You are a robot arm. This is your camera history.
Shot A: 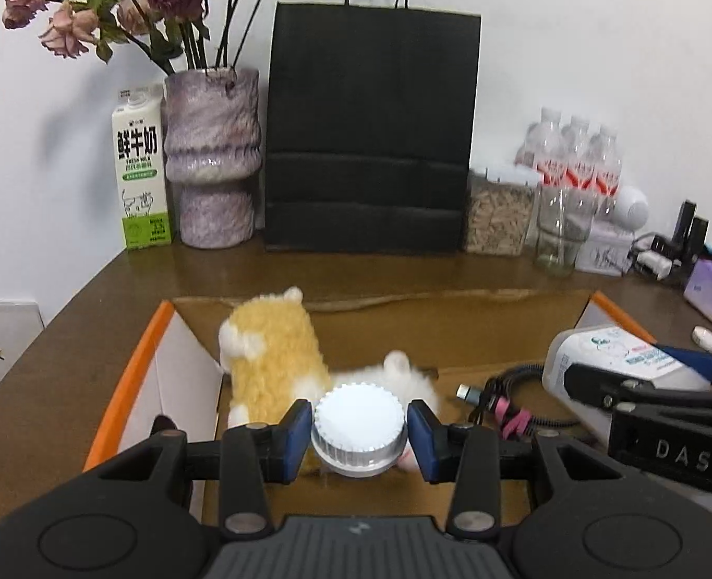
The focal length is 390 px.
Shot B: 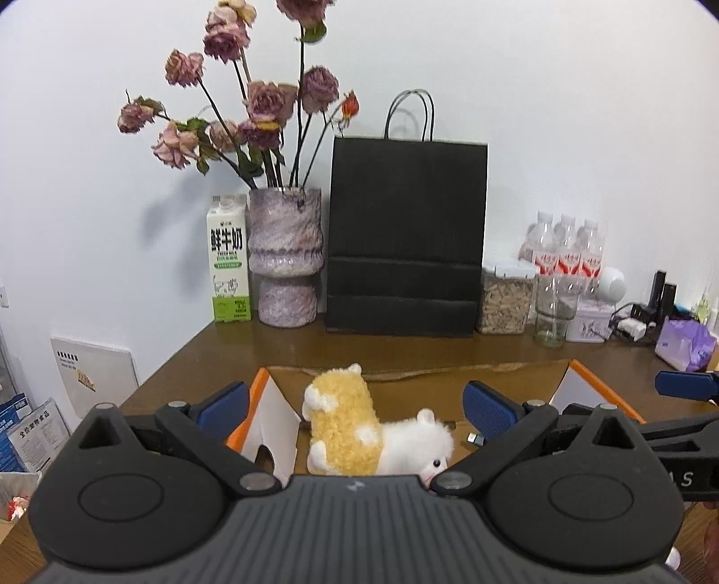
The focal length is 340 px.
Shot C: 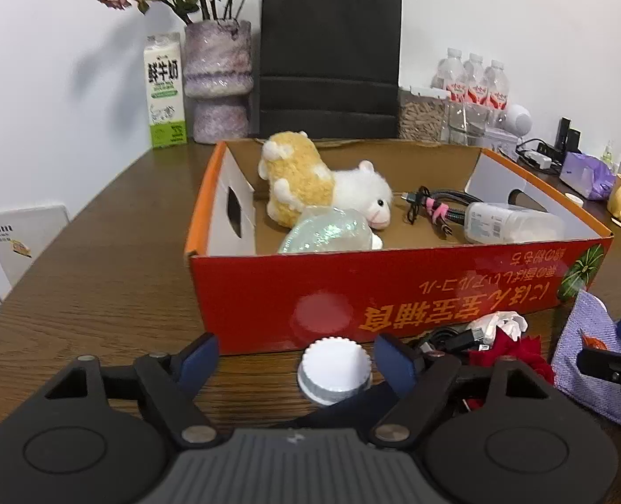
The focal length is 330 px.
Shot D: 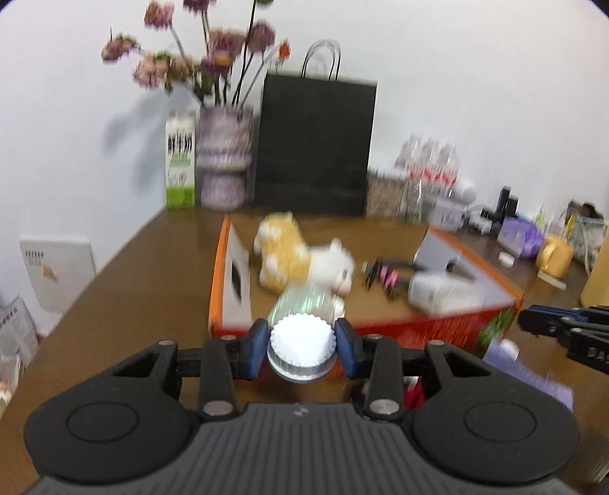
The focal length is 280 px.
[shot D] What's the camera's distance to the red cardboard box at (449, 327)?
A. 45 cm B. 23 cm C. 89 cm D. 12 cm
B
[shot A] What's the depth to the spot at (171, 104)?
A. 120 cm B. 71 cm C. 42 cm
C
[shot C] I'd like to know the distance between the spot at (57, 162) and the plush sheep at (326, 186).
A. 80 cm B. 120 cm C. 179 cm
A
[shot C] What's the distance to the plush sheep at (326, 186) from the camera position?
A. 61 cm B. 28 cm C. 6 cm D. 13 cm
B
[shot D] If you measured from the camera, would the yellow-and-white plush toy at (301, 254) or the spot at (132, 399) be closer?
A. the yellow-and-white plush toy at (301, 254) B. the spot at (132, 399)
B
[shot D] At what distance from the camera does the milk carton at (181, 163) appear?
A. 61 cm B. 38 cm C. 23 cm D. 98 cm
A
